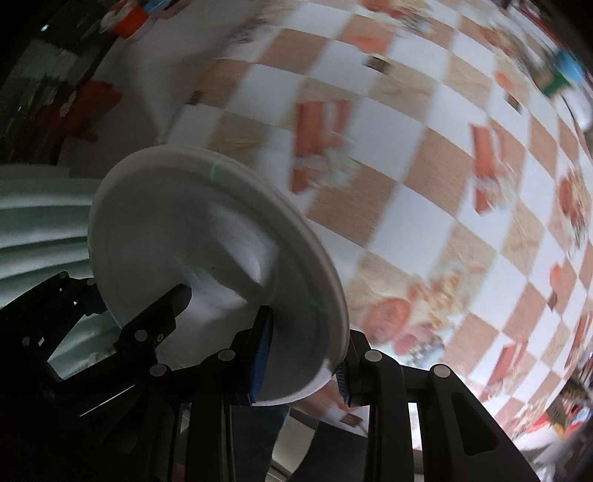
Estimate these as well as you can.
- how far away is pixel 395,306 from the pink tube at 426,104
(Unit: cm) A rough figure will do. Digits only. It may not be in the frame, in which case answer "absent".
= absent
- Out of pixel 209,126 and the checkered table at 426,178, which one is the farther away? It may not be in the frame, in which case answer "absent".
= pixel 209,126
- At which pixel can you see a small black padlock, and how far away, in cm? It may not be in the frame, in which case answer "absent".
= absent
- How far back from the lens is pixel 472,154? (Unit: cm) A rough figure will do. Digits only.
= 14
